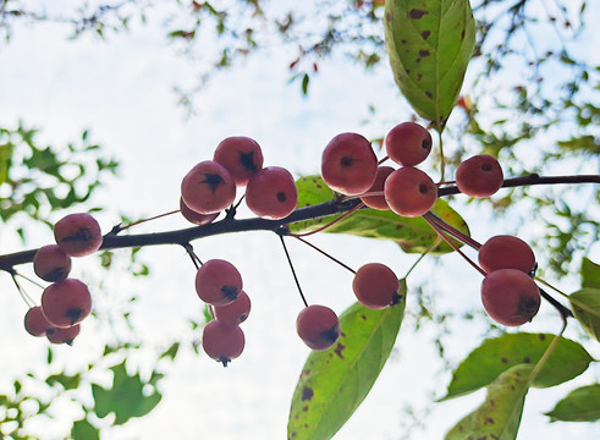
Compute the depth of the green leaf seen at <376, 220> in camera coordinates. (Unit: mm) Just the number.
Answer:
261
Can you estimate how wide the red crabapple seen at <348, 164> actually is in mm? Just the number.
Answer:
15
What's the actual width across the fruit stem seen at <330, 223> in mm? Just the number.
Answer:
1
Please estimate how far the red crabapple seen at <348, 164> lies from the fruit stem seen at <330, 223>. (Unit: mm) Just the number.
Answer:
31
